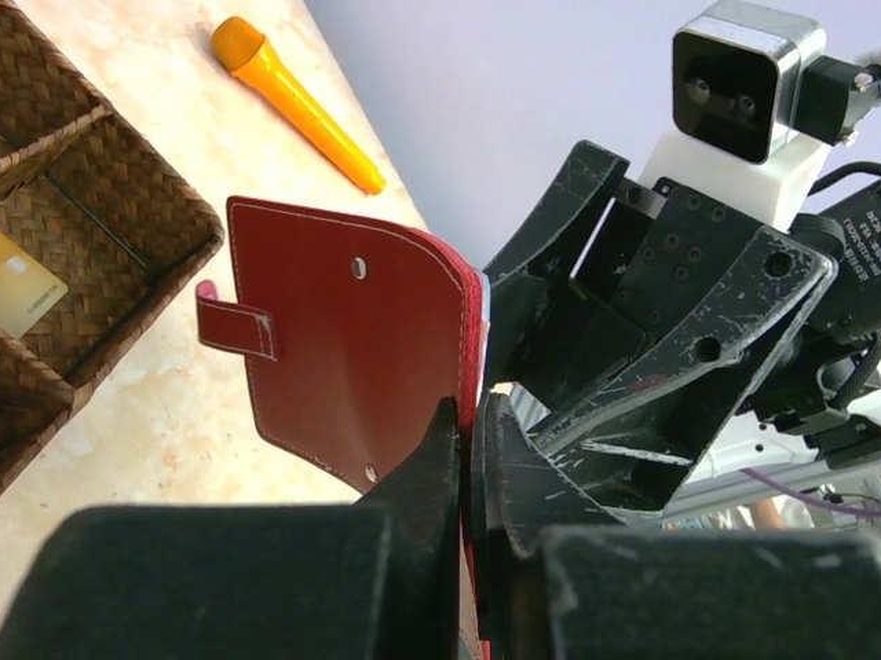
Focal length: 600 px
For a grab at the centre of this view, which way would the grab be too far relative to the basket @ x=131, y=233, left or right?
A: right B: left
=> A: right
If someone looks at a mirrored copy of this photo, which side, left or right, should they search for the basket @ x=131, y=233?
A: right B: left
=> A: right
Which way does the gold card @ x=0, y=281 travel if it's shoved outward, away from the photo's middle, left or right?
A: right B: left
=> B: left
